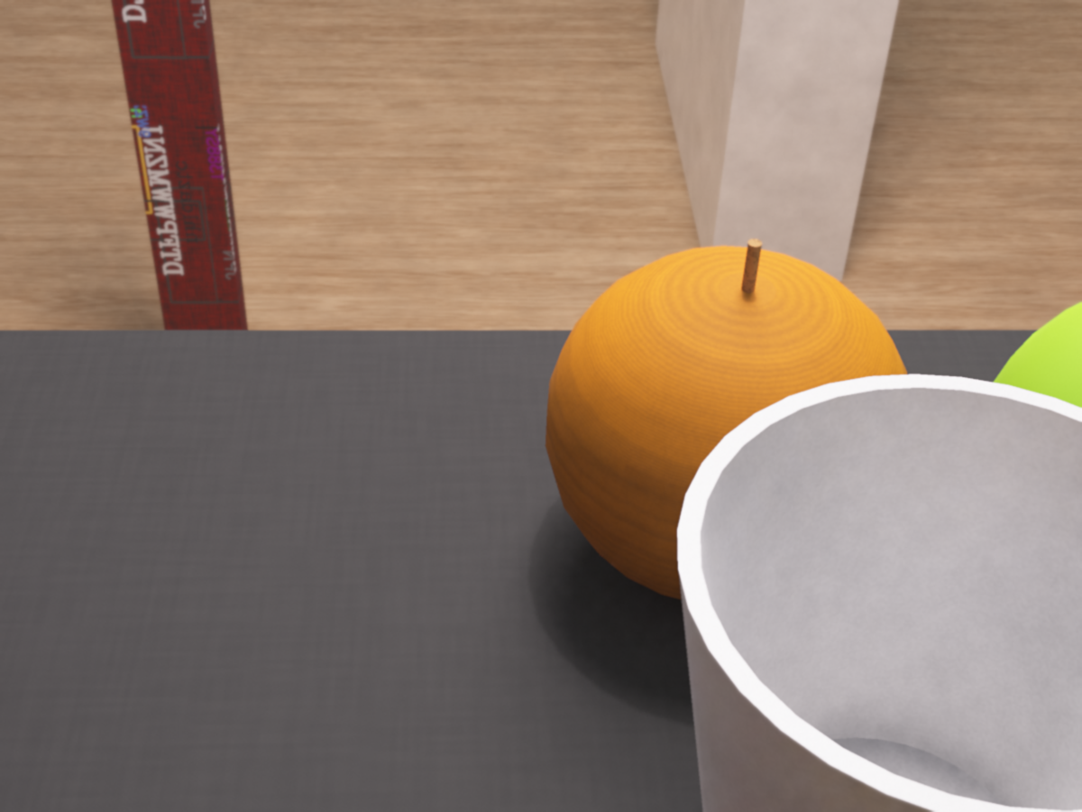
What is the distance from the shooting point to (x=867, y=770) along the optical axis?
7.04 inches

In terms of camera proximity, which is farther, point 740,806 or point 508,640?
point 508,640

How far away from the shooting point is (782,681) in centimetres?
25.8

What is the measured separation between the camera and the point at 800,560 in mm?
246

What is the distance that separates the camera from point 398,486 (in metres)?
0.324

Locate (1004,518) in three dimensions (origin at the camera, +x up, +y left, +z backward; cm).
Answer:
(-1.8, -7.6, -24.3)

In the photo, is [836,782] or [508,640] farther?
[508,640]

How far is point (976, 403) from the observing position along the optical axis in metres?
0.235

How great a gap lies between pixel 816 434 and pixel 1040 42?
7.252 feet

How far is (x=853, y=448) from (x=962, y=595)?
3.6 centimetres

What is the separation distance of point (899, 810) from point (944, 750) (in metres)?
0.096

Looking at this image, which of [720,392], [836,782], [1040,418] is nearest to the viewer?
[836,782]

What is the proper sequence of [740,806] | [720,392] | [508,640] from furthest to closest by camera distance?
[508,640]
[720,392]
[740,806]

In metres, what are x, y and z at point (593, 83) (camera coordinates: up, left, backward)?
(0.456, -0.075, -2.107)

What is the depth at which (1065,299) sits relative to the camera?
1747 millimetres

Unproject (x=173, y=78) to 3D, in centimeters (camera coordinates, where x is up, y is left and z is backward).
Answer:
(29.1, 32.6, -132.1)

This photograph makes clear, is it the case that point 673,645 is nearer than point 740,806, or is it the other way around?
point 740,806

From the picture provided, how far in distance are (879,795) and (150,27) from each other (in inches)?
48.51

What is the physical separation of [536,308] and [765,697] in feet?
4.987

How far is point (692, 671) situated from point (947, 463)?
0.060 metres

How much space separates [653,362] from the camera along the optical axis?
264mm

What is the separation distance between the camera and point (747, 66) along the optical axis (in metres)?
1.566

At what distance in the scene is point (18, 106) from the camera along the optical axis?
78.88 inches
